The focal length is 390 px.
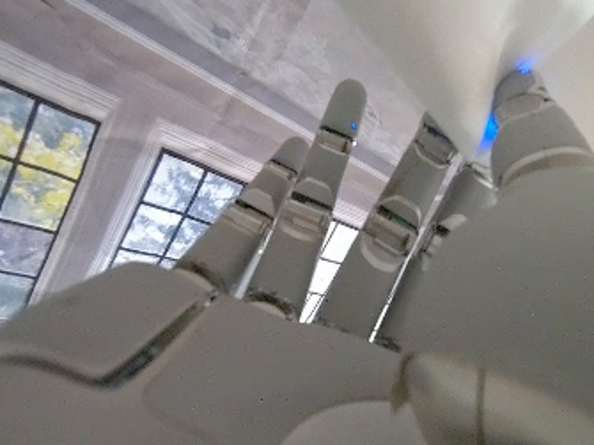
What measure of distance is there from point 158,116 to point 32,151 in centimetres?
12.6

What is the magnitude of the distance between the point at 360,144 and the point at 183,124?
261 mm

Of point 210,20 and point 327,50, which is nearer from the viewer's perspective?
point 210,20

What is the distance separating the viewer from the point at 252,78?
1.660 ft

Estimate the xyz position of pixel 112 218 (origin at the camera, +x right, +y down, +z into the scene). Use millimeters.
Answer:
(-220, -3, 524)

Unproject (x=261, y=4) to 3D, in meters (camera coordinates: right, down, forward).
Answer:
(-0.037, -0.234, 0.475)

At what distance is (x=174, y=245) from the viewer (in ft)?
1.883

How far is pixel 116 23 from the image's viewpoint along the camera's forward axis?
43.2 centimetres

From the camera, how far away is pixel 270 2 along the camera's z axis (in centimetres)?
47.8

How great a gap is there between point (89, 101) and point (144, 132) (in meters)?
0.057

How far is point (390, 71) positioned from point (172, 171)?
337 mm

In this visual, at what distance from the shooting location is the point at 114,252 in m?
0.550

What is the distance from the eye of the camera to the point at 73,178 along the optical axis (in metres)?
0.486

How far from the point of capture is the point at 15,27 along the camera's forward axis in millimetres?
407

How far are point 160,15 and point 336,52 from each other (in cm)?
21.5

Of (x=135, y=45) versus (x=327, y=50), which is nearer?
(x=135, y=45)

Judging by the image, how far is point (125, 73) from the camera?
0.454 metres

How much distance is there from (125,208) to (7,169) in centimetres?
11.3

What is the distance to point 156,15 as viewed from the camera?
0.441 m

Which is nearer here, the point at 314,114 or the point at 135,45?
the point at 135,45

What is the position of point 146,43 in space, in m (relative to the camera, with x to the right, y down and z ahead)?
(-0.153, -0.174, 0.448)
